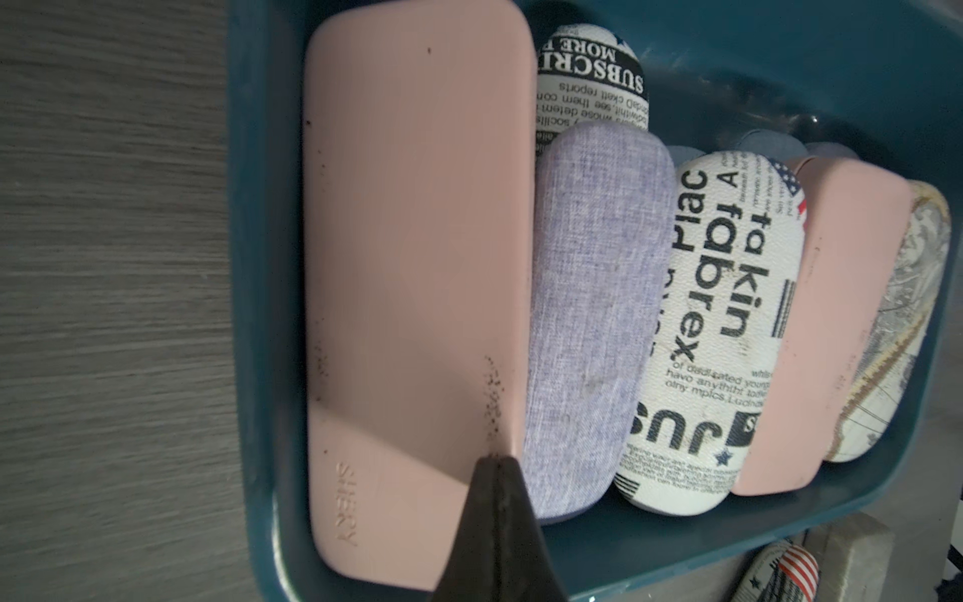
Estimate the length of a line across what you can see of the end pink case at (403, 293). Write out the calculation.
Actual size ≈ 6.4 cm
Edges: (305, 292), (530, 296)
Size in pixels = √((530 - 305)² + (296 - 292)²) = 225 px
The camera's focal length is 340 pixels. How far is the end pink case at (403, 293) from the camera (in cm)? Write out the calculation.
Depth = focal length × actual size / size in pixels = 340 × 6.4 / 225 = 9.7 cm
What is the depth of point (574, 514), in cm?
13.4
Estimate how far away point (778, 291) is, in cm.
13.4
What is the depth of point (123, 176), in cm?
12.4
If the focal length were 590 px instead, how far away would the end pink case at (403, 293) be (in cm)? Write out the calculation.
Depth = focal length × actual size / size in pixels = 590 × 6.4 / 225 = 16.8 cm
